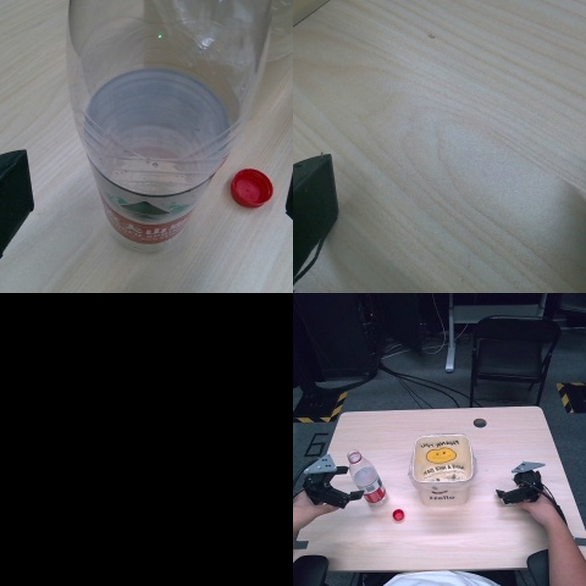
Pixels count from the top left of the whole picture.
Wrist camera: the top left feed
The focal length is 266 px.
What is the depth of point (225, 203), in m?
0.23
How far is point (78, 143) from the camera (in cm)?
25.8
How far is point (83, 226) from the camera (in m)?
0.21
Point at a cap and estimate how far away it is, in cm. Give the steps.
Pixel: (252, 187)
Edge pixels: (231, 188), (272, 188)
Apparent size = 272 - 231 = 41 px
Physical size: about 3.5 cm
Distance = focal length * physical size / apparent size = 266 * 3.5 / 41 = 22.7 cm
